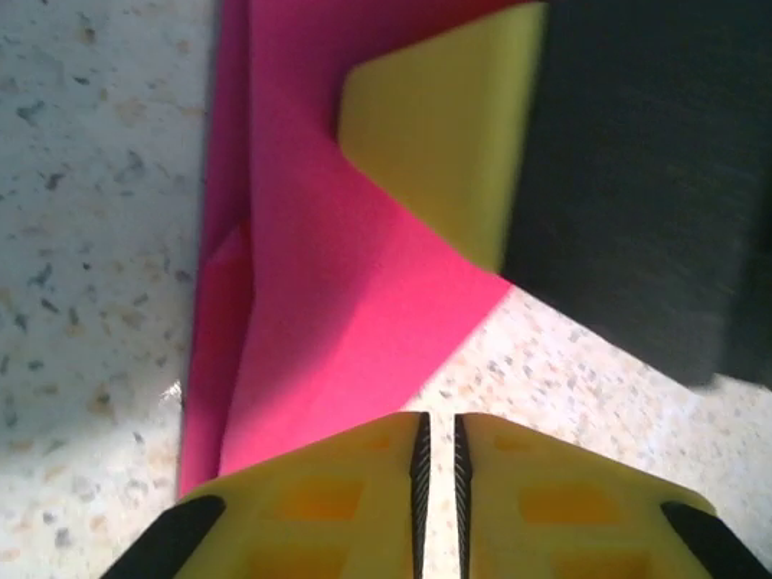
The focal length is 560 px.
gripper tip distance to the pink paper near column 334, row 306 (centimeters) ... 3.5
